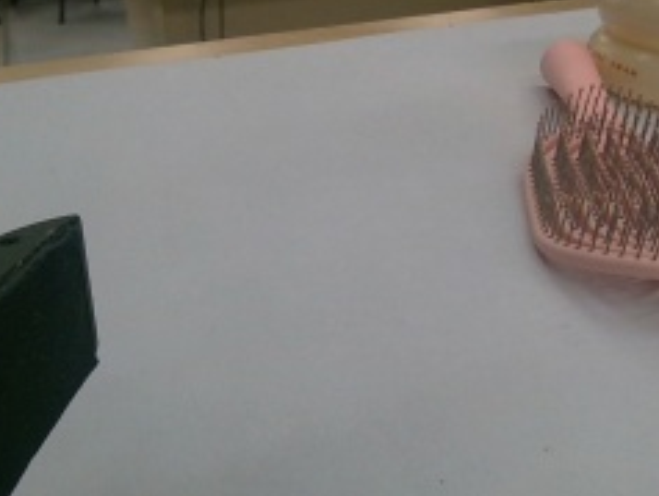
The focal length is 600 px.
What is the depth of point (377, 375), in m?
0.185
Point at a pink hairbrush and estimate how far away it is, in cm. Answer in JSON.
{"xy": [624, 189], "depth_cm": 25.9}
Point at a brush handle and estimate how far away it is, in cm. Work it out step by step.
Pixel: (566, 65)
Endpoints: (546, 80), (592, 55)
Size in the image = √((592 − 546)² + (80 − 55)²) = 52 px
True size ≈ 3.1 cm
Depth = focal length × true size ÷ size in the image = 600 × 3.1 ÷ 52 = 35.8 cm
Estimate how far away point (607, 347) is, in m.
0.196
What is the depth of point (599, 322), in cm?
20.5
